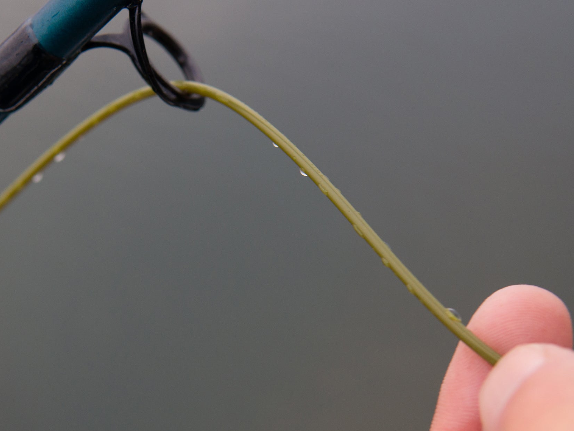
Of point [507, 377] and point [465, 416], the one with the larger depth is point [465, 416].
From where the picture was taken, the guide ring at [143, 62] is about 8.3 cm away.
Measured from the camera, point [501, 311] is 8.9 cm away.
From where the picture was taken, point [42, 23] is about 8.1 cm away.
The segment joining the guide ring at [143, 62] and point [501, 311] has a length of 5.2 cm.
